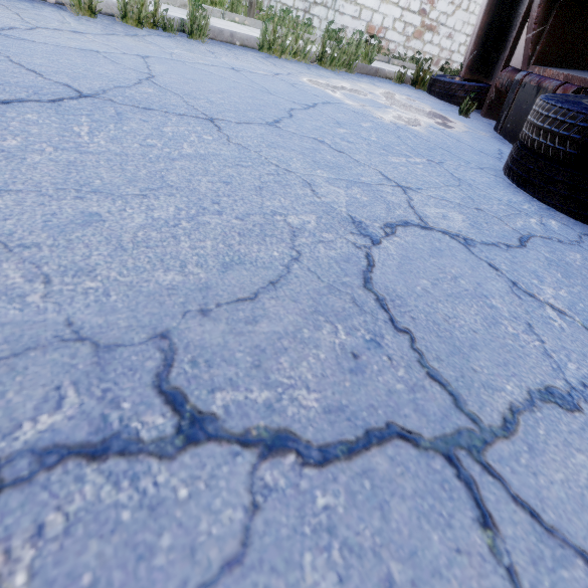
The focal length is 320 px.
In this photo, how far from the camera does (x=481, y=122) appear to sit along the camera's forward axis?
4620mm

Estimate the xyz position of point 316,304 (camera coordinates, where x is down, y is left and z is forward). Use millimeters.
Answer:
(27, -63, 902)

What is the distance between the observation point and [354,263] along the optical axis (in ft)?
3.59

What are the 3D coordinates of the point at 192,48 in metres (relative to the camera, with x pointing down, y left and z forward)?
(-2.53, 1.04, 3.28)

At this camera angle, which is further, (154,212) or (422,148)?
(422,148)

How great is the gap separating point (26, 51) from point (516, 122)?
4.67 metres

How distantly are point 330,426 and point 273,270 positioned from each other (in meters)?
0.48

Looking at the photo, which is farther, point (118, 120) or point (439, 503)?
point (118, 120)

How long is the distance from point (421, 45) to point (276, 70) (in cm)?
886

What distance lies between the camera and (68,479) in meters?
0.49

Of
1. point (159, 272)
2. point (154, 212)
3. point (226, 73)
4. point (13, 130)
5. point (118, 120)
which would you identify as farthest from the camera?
point (226, 73)

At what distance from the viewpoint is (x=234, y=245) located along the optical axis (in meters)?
1.01

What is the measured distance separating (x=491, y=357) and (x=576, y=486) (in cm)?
33

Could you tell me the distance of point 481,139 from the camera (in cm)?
355

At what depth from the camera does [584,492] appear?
2.21ft

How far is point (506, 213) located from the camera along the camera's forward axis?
187 cm

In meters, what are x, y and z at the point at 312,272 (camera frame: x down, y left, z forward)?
(-0.07, -0.06, 1.00)

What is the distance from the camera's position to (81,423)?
55cm

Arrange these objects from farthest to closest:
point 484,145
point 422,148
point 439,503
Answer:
point 484,145 → point 422,148 → point 439,503

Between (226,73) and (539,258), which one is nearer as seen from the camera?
(539,258)

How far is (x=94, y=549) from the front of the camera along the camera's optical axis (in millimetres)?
444

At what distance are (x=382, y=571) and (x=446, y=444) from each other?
0.28 meters

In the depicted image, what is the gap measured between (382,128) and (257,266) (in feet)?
7.84
